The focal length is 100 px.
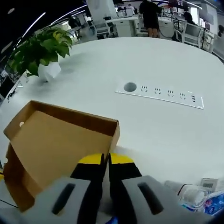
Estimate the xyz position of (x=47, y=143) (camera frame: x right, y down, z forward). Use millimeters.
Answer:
(-135, 68, 168)

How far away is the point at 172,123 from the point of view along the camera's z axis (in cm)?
21.0

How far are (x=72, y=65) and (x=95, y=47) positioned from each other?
233 mm

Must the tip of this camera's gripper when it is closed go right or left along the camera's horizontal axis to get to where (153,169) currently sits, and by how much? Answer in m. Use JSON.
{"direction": "right", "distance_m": 0.085}

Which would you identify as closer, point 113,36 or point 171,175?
point 171,175

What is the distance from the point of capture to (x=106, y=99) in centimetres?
29.3

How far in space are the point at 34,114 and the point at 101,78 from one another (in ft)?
0.898

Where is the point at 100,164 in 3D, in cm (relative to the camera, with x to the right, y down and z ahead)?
(-1.0, 5.1, 8.5)

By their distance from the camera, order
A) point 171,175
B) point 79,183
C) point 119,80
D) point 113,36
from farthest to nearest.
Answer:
point 113,36, point 119,80, point 171,175, point 79,183

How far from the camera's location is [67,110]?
0.584 ft

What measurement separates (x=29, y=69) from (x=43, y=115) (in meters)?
0.256

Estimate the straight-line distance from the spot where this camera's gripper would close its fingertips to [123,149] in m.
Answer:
0.085

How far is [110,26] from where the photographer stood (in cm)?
206.7

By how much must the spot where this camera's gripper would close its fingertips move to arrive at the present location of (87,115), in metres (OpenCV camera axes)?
(-0.046, -0.047, 0.034)

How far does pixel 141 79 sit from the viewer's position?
0.308 metres

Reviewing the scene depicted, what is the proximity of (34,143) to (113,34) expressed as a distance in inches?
130.86

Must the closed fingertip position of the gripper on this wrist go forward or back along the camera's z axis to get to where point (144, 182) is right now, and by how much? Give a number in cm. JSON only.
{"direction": "back", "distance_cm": 7.5}

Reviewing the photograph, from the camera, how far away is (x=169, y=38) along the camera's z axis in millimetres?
1683

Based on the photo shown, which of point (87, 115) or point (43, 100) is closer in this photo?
point (87, 115)

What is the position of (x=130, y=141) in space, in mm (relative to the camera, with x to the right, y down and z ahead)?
(42, 66, 213)

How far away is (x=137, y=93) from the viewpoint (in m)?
0.280

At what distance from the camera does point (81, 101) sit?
0.311 m

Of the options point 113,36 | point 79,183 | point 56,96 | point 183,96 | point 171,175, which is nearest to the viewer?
point 79,183

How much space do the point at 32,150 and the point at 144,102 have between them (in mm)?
307

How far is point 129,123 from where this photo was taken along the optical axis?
0.236m

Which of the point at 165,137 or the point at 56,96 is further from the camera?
the point at 56,96

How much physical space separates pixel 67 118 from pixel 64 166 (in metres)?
0.100
